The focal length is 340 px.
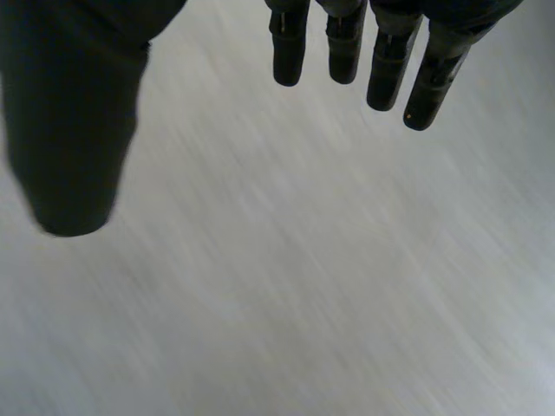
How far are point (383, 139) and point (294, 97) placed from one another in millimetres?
234

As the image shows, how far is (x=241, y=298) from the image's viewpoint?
0.658m

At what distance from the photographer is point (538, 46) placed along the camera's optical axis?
93.9 centimetres

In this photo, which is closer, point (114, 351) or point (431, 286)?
point (114, 351)

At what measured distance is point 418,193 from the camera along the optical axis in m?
0.810

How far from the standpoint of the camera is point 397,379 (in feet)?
2.746

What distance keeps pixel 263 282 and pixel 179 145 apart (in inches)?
12.00

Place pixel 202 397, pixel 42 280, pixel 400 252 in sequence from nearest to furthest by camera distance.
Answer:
pixel 42 280 < pixel 202 397 < pixel 400 252

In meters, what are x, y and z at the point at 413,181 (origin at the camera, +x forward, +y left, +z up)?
(0.801, -0.326, 0.056)

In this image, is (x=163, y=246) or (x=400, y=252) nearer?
(x=163, y=246)

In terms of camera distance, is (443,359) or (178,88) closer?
(178,88)

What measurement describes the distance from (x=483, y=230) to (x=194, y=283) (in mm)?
765

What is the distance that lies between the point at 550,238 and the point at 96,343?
1240 mm

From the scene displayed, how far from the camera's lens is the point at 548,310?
1.070 meters

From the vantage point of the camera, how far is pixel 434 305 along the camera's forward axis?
86.3cm

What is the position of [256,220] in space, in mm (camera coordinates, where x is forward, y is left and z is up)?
(656, 35, -29)

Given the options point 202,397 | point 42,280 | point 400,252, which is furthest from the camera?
point 400,252

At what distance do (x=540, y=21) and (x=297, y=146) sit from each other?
0.833 metres

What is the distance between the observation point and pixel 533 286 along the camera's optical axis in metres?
1.027

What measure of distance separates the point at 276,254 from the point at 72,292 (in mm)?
356

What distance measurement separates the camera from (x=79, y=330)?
0.551 m

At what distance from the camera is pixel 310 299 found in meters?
0.718

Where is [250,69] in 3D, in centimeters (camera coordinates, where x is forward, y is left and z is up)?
(62.6, 4.5, 24.9)
